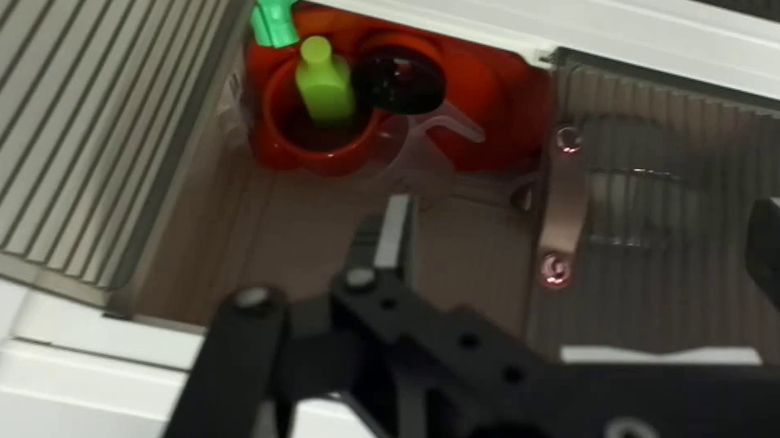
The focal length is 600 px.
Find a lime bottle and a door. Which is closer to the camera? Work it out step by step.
Lime bottle: at (323, 87), depth: about 45.9 cm
Door: at (89, 58), depth: about 25.1 cm
Compare the depths: 25.1 < 45.9
Closer: door
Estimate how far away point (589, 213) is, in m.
0.346
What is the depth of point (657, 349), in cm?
32.1
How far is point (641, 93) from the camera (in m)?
0.383
